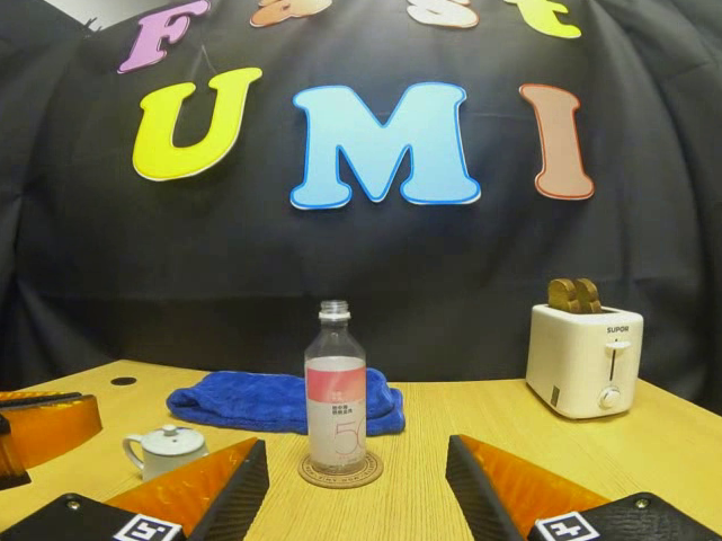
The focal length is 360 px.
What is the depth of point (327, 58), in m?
0.644
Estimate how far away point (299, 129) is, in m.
0.644
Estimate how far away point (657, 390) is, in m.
0.409
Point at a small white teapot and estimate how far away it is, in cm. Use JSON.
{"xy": [176, 446], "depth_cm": 24.3}
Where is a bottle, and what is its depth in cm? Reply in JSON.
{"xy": [336, 375], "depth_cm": 29.8}
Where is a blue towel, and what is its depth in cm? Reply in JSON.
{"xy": [250, 401], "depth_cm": 45.3}
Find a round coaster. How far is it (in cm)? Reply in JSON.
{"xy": [331, 480], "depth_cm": 29.7}
